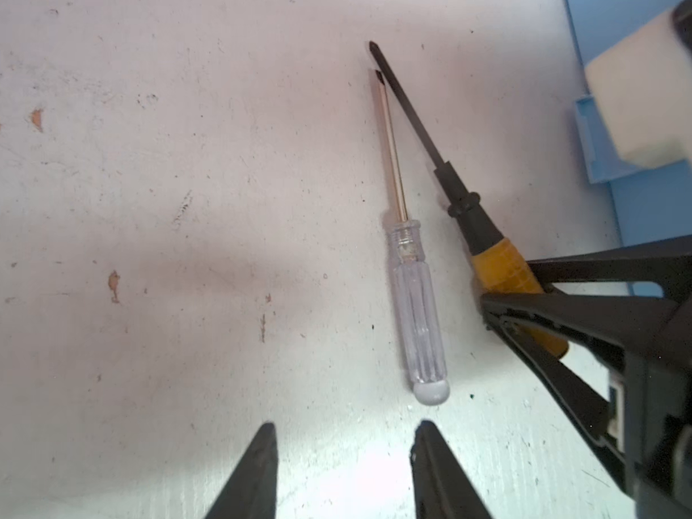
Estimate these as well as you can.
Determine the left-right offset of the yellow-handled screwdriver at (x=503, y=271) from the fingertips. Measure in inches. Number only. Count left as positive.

-2.9

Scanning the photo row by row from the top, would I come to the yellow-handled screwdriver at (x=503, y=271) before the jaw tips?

yes

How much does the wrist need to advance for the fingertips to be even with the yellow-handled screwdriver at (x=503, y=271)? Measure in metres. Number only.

0.081

